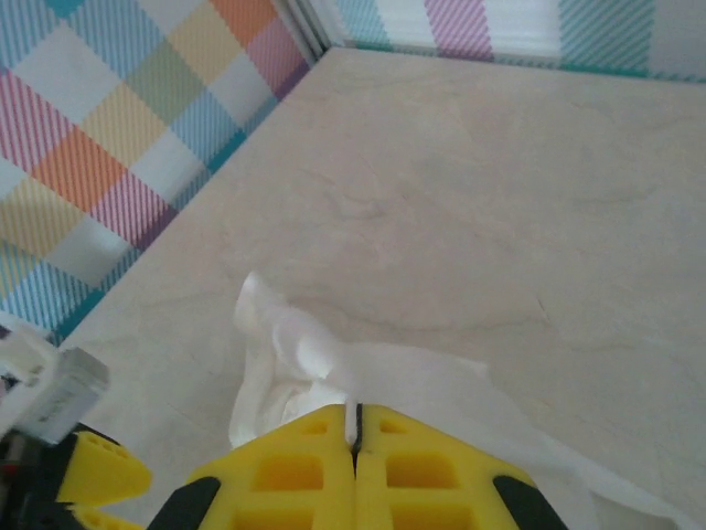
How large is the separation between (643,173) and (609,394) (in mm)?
194

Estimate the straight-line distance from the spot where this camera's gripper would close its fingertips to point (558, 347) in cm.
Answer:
27.9

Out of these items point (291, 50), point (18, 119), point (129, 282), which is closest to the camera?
point (18, 119)

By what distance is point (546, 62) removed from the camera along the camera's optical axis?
0.494 meters

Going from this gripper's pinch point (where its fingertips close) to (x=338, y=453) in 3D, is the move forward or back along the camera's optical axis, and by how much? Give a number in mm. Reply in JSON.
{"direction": "back", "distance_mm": 23}

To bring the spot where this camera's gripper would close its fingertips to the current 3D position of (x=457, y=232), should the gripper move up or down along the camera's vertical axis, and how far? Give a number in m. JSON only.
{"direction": "up", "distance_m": 0.068}

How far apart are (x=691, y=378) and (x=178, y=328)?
488 mm

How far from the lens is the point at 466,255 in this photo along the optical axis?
39.8cm

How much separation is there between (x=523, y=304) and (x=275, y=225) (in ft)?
1.015

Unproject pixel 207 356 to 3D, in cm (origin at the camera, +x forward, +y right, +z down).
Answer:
(47.3, -15.3, 9.8)

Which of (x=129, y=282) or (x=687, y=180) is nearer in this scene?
(x=687, y=180)

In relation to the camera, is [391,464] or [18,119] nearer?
[391,464]

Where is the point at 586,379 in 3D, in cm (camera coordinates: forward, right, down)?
(30.3, 16.8, 7.9)

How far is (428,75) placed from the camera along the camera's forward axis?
1.842 feet

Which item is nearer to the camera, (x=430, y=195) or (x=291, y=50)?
(x=430, y=195)

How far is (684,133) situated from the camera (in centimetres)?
36.6

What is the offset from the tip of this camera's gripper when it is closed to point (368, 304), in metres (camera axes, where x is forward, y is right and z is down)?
(0.323, 0.019, 0.001)

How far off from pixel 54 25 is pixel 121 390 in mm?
441

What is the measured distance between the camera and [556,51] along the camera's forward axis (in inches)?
18.67

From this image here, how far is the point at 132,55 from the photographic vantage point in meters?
0.581

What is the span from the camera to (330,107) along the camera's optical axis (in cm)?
62.1

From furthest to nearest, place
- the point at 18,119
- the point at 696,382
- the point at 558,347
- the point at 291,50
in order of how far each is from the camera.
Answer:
the point at 291,50 > the point at 18,119 > the point at 558,347 > the point at 696,382

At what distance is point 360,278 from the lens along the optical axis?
1.435 feet

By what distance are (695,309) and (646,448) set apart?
103mm

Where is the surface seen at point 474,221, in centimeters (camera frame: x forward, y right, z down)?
(41.3, 12.1, -4.3)

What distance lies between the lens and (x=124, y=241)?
0.670 m

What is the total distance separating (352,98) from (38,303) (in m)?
0.538
